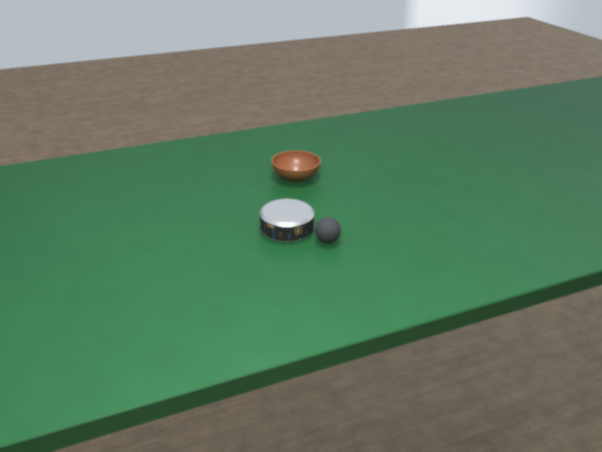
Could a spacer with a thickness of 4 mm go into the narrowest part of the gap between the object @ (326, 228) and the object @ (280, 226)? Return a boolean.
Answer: true
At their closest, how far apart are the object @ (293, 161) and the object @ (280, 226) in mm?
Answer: 103 mm
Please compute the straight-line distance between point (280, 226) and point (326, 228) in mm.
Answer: 69 mm
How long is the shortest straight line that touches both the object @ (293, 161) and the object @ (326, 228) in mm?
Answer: 165 mm
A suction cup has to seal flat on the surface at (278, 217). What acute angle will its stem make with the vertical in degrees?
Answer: 1 degree
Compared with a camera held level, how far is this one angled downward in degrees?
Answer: 30 degrees
